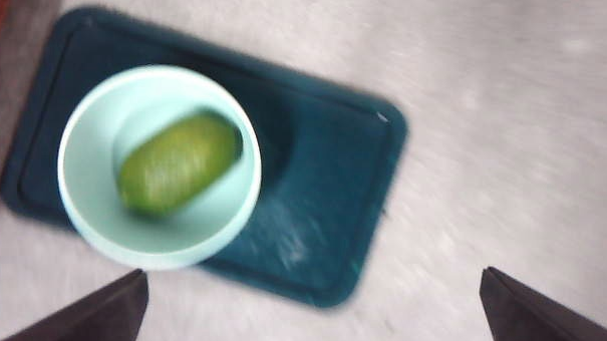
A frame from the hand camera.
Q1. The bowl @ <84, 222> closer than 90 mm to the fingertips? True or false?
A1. False

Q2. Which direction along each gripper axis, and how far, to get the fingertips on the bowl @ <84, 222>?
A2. Left: 0.139 m; down: 0.054 m; forward: 0.141 m

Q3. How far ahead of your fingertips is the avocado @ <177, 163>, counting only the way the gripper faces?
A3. Approx. 0.162 m

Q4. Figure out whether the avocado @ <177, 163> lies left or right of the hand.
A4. Left

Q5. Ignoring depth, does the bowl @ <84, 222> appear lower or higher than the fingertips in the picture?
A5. Higher

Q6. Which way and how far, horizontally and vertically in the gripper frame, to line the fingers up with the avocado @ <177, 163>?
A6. Left: 0.086 m; down: 0.024 m

